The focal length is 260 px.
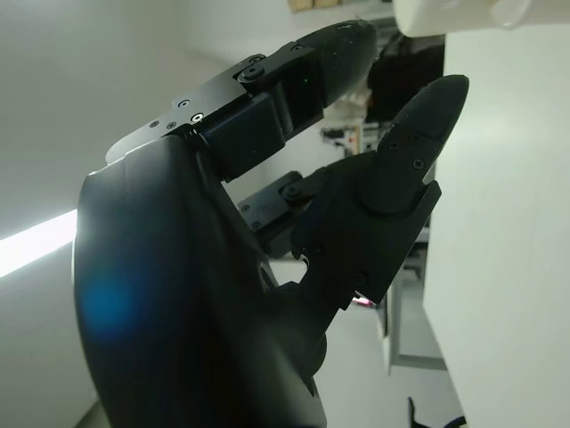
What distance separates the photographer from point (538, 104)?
26.5cm

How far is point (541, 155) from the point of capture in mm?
269

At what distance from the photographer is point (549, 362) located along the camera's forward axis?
27.1 centimetres

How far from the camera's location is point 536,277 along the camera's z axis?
28.9 cm

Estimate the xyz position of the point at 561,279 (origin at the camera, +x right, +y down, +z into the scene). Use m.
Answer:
(0.278, 0.071, 0.251)

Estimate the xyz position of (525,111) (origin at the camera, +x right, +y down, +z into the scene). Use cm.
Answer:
(27.5, -10.6, 28.9)

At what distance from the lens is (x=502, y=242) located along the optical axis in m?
0.355

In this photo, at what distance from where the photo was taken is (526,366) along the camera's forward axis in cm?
31.2

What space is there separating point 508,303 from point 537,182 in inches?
6.90

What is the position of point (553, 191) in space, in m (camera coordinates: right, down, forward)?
(0.272, -0.016, 0.255)

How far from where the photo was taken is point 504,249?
35.1 cm

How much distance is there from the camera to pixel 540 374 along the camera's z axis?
28.6cm

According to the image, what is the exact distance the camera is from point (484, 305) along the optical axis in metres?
0.421

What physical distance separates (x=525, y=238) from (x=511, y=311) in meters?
0.108
